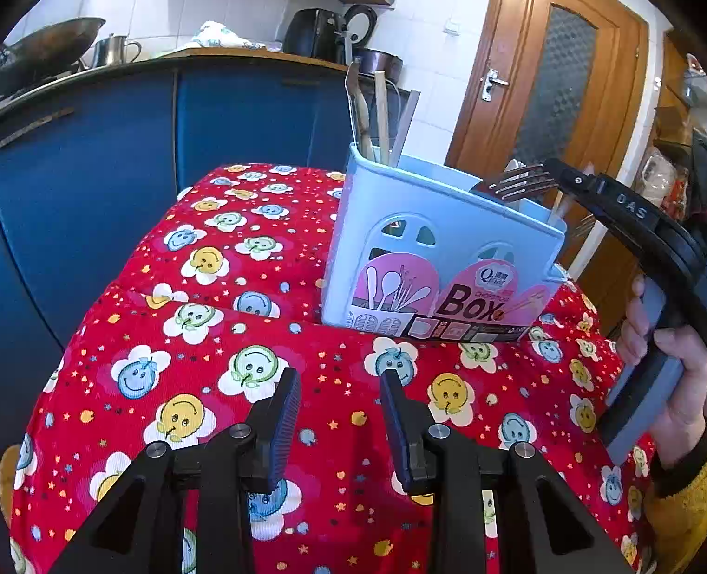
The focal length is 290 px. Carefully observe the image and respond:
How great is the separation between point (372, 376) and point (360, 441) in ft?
0.14

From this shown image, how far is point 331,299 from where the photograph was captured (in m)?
0.19

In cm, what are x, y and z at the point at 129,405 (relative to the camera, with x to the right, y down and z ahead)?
(-12.4, 6.4, 11.3)

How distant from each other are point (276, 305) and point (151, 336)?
0.318 ft

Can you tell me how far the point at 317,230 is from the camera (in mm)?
285

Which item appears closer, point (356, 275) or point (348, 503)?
point (348, 503)

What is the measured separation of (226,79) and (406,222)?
1.894 ft

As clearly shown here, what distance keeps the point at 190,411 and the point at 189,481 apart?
78 mm

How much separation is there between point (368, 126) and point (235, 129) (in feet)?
1.79

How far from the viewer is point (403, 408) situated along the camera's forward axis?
9.1cm

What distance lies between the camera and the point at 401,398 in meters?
0.10

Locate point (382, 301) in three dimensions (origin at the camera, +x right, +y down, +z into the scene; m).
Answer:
(0.018, 0.009, 0.178)

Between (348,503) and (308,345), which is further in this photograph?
(308,345)

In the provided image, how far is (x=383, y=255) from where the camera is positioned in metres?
0.16

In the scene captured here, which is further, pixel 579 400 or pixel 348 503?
pixel 579 400

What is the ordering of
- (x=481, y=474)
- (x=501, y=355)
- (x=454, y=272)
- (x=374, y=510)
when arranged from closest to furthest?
(x=481, y=474)
(x=374, y=510)
(x=454, y=272)
(x=501, y=355)

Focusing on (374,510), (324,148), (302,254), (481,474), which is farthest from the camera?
(324,148)

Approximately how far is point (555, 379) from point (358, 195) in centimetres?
21.6

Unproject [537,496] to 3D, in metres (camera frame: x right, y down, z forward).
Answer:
(0.045, 0.049, 0.044)

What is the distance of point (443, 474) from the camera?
0.195 ft

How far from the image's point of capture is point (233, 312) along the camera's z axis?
184mm

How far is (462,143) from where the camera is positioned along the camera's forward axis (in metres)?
1.23

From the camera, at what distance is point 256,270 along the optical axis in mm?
224
